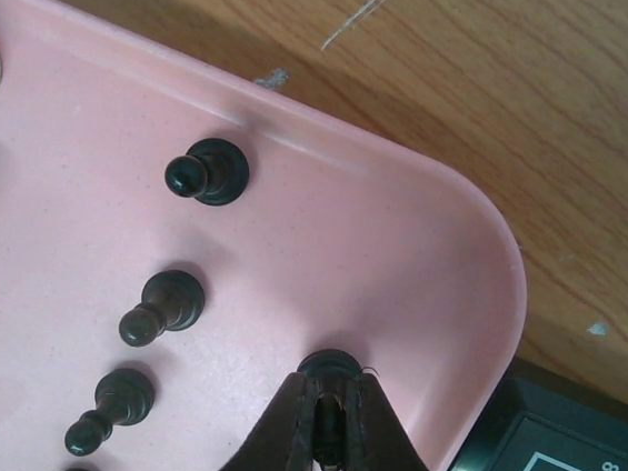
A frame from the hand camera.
[request] Give the 3D distance separating point (199, 160) and point (160, 124).
[reply] 2.6 centimetres
[request] Could you tell me how far apart point (22, 20) and point (140, 373) really are?
[reply] 9.2 centimetres
[request] Which of point (140, 373) and point (578, 92) is at the front, depth-wise?
[reply] point (578, 92)
[request] Estimate the distance from the camera to point (528, 62).
[reply] 9.5 centimetres
[request] Compute the depth of point (22, 20) in camera coordinates.
[reply] 10.4 centimetres
[request] Point (199, 160) — depth?
[reply] 8.8 centimetres
[request] Report the depth value at point (160, 124).
[reply] 10.6 centimetres
